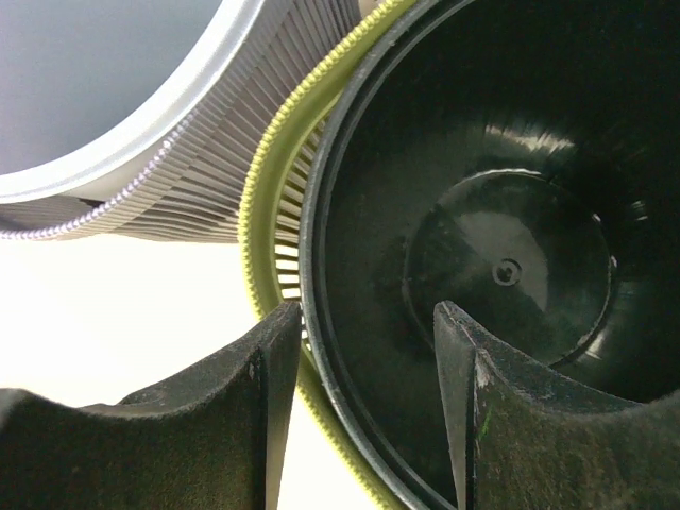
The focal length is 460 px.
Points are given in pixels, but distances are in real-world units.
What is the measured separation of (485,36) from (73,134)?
296mm

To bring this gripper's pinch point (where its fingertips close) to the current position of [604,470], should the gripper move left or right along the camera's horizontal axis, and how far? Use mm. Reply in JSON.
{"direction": "right", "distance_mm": 19}

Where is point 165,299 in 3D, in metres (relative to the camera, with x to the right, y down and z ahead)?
(-0.188, 0.048, 0.508)

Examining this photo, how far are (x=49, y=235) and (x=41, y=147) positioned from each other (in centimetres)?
15.4

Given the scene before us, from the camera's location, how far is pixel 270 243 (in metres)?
0.18

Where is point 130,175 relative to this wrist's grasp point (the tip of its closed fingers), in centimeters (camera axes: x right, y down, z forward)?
(-9.1, -4.9, 3.6)

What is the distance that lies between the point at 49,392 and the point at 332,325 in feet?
1.64

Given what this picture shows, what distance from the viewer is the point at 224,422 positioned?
75 millimetres

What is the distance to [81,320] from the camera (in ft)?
1.73

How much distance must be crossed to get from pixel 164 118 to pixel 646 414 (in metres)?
0.17

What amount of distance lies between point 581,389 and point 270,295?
4.80 inches

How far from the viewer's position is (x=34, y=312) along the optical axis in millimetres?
542

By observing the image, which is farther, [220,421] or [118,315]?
[118,315]

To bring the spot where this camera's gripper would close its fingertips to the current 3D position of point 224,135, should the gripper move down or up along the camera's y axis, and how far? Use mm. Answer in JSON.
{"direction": "up", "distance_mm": 71}

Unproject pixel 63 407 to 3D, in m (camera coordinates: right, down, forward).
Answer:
(-0.024, 0.013, 0.042)

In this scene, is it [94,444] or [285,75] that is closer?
[94,444]

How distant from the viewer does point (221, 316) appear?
492mm

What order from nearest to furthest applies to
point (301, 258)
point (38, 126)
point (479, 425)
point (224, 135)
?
point (479, 425) < point (301, 258) < point (224, 135) < point (38, 126)

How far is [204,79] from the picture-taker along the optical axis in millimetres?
169

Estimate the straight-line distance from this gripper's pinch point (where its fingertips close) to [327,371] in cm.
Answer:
3.0

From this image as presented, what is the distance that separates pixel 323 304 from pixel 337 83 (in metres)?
0.08

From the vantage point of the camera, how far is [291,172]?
179mm

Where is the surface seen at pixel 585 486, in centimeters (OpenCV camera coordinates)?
(2.9, 2.7, 5.1)

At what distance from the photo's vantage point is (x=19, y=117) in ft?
0.99

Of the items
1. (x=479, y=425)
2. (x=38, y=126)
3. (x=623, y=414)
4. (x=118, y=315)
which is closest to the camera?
(x=623, y=414)

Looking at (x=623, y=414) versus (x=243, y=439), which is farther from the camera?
(x=243, y=439)

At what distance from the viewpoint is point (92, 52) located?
390 mm
